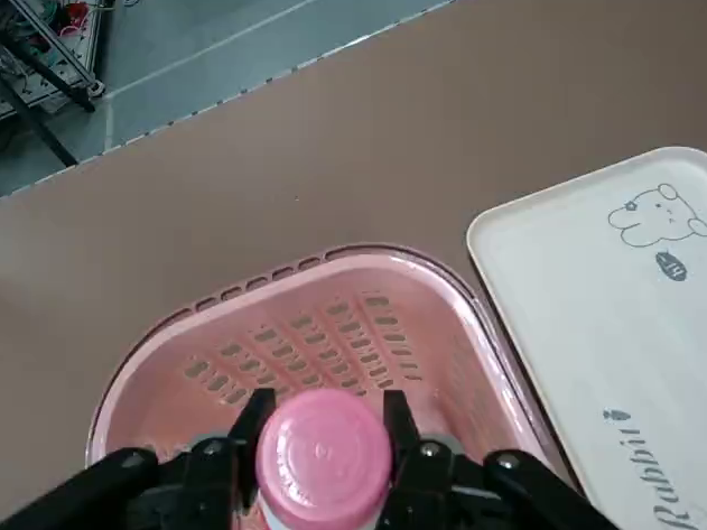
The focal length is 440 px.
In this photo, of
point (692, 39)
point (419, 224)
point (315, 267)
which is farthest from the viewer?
point (692, 39)

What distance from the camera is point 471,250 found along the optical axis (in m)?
0.392

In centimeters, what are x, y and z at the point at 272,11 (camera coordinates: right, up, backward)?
(-39.3, 123.4, -211.6)

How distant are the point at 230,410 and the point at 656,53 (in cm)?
54.2

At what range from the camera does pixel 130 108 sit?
79.25 inches

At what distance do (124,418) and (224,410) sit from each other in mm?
71

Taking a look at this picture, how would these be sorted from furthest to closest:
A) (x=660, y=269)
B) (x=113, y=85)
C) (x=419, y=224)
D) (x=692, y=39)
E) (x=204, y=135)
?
(x=113, y=85) → (x=204, y=135) → (x=692, y=39) → (x=419, y=224) → (x=660, y=269)

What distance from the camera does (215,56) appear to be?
6.711 ft

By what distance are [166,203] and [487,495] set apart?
0.532 meters

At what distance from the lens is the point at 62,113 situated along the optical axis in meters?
2.150

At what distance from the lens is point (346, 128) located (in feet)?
1.714

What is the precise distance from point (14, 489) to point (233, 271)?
10.98 inches

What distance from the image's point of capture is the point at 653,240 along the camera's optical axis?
0.357 meters

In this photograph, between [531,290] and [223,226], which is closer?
[531,290]

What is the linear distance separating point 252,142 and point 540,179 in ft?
1.133

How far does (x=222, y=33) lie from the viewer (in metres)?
2.133

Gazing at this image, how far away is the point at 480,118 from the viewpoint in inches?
18.73

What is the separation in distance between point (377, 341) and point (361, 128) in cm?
31.7

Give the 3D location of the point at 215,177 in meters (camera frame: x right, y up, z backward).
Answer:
(-0.171, 0.108, -0.540)

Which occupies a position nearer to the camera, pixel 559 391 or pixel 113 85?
pixel 559 391

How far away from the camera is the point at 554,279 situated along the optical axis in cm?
36.3

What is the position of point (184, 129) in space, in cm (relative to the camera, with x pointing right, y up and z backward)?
(-23.7, 19.0, -61.0)

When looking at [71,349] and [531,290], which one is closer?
[531,290]
